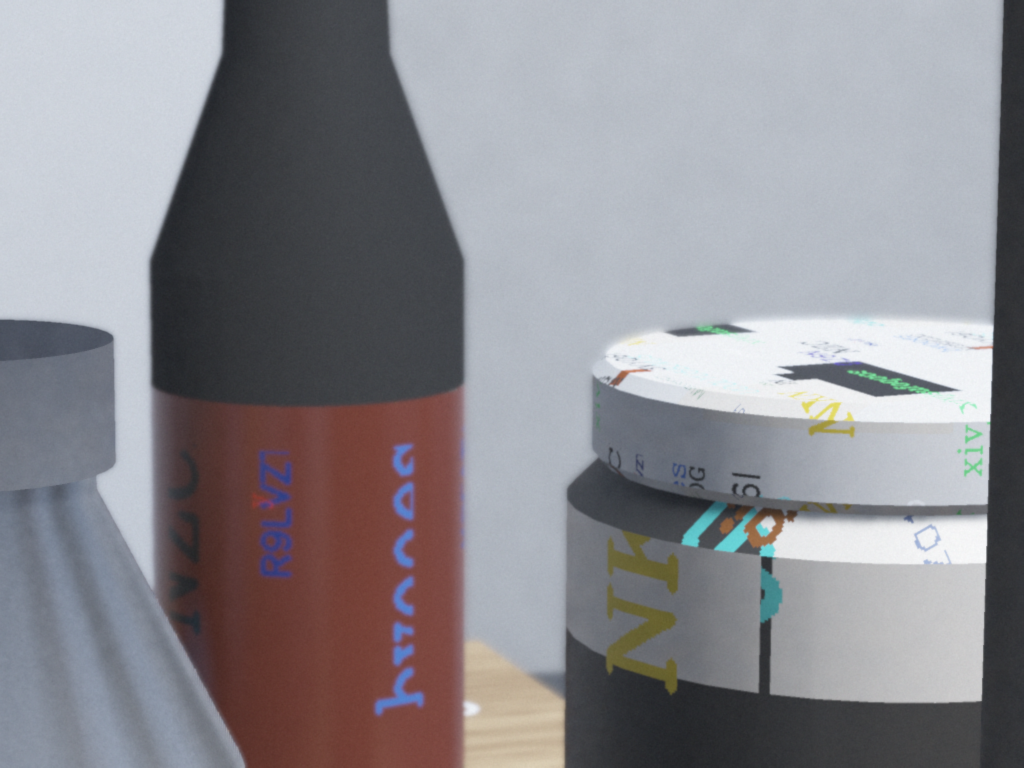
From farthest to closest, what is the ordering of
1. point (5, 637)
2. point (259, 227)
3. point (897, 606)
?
1. point (259, 227)
2. point (897, 606)
3. point (5, 637)

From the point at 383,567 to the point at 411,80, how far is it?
104.05 inches

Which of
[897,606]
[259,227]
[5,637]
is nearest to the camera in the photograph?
[5,637]

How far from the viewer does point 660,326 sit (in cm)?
326.4

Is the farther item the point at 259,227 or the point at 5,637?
the point at 259,227

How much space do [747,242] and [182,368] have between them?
2.70 m

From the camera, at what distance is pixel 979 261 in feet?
10.78

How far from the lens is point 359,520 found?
57.4 centimetres

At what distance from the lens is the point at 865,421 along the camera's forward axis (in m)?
0.41

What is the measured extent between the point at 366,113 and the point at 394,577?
0.281 feet

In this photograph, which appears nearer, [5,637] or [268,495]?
[5,637]

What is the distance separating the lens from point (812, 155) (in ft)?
10.66

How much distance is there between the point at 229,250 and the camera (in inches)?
22.37

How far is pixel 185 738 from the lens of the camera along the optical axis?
12.52 inches

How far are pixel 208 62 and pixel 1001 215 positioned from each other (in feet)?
2.29

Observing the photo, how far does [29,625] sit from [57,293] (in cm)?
68.1

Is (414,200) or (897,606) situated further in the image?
(414,200)

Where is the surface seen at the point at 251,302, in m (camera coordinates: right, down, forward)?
(-0.047, -0.015, 0.566)

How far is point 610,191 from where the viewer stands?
3.23 metres

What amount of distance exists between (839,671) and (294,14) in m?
0.21

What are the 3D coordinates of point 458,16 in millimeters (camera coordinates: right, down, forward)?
(-54, -374, 3191)

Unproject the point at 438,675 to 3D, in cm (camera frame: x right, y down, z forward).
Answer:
(-1.4, 5.5, 59.1)

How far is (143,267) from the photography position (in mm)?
990
